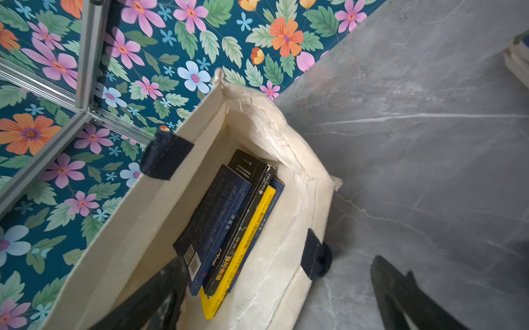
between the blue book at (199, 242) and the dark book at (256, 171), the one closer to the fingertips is the dark book.
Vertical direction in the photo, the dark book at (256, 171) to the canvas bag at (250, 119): up.
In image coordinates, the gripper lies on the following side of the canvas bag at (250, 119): right.
